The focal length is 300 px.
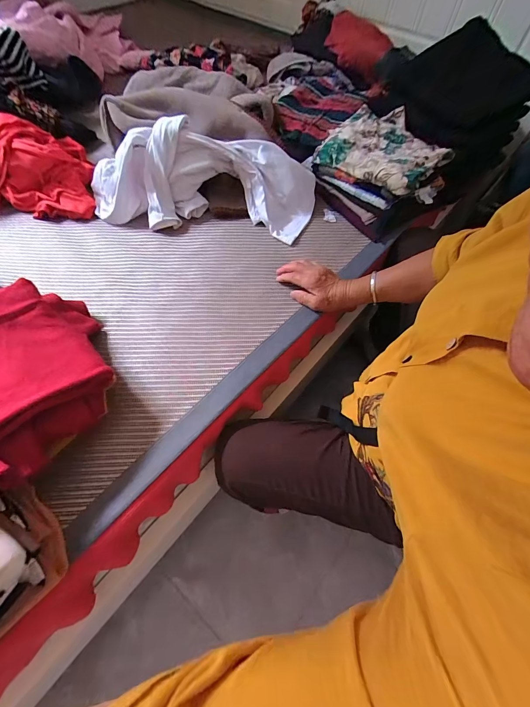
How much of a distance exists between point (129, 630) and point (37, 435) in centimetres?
57.6

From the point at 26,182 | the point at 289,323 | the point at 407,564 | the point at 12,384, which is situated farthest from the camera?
the point at 26,182

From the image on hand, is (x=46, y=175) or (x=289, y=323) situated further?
(x=46, y=175)

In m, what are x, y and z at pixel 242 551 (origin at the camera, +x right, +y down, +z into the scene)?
(-0.056, 0.487, 0.744)

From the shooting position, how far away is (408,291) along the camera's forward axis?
48.4 centimetres

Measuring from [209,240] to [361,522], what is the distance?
1.969ft

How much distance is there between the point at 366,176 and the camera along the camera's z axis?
0.59 m

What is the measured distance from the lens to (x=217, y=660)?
145 mm

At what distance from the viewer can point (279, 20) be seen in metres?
1.11

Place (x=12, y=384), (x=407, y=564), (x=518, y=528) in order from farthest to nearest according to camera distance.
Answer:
(x=12, y=384) > (x=407, y=564) > (x=518, y=528)

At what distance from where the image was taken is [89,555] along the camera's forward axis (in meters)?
0.36

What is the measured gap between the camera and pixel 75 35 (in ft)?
2.86

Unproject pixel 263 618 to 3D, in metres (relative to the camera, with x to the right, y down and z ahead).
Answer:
(-0.003, 0.572, 0.652)

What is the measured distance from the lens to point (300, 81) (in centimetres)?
87.7

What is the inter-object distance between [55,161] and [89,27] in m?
0.76

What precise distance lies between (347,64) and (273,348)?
869mm

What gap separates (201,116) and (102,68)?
2.055ft

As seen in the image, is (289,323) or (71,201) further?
(71,201)

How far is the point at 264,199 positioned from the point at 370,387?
0.46 metres

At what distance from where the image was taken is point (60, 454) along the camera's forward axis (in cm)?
41.6

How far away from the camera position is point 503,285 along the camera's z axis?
0.25m

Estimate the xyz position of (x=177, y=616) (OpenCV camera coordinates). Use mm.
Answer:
(-193, 583, 672)

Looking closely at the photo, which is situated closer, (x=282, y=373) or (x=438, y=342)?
(x=438, y=342)
